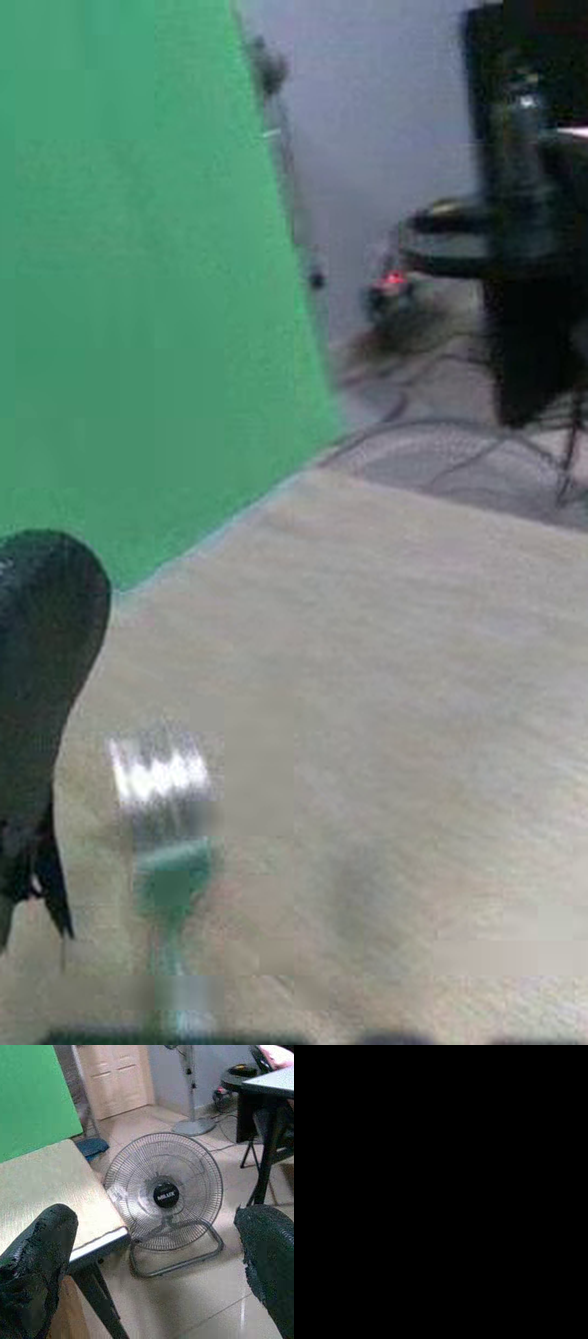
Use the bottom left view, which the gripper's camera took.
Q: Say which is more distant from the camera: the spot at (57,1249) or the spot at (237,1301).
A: spot at (237,1301)
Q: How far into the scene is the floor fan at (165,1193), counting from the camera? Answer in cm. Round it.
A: 82
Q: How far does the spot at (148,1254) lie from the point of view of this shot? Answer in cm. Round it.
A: 102
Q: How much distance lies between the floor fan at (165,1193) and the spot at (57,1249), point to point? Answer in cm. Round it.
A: 74
